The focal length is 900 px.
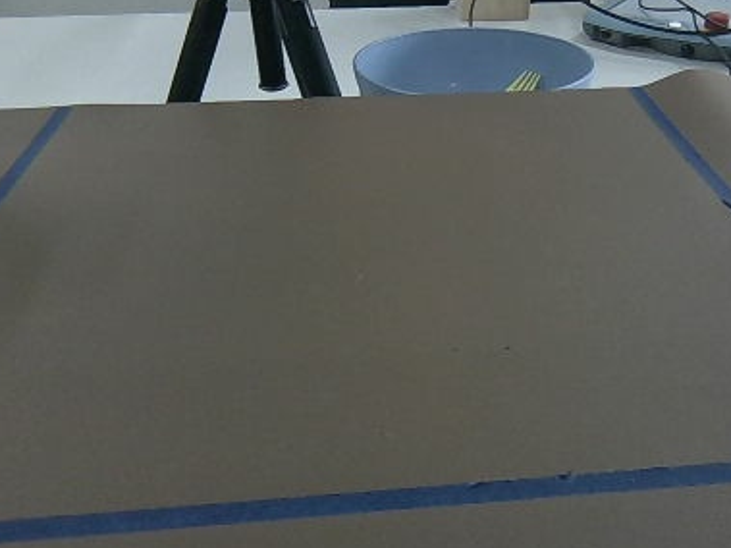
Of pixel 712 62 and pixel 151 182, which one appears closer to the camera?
pixel 151 182

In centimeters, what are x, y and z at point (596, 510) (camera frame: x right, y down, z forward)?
(7.5, 7.7, 28.5)

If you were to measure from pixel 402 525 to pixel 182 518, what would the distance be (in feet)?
0.23

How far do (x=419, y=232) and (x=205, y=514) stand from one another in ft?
0.67

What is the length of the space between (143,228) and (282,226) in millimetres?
71

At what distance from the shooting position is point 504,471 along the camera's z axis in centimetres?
30.4

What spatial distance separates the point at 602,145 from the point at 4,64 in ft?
2.57

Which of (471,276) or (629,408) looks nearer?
(629,408)

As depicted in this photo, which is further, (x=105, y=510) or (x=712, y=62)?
(x=712, y=62)

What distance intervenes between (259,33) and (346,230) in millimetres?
274

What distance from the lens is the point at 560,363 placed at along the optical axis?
1.165 ft

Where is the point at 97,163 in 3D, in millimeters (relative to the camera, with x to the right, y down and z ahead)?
(-158, -66, 556)

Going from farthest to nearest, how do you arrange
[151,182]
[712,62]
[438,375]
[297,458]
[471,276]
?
[712,62]
[151,182]
[471,276]
[438,375]
[297,458]

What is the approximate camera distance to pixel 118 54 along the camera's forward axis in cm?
109.2

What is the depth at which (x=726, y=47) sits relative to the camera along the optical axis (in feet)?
3.25

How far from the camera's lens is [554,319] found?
383mm

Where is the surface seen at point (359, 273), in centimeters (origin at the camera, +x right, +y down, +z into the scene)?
(-0.2, 0.0, 42.7)

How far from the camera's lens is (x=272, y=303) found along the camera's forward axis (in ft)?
1.34

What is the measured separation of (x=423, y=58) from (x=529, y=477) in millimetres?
544

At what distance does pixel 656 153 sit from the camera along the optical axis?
53.2 centimetres

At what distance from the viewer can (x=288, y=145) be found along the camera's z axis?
56.5 cm

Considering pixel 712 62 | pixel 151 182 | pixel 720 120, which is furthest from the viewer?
pixel 712 62

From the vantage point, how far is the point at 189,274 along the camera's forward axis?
0.43 meters
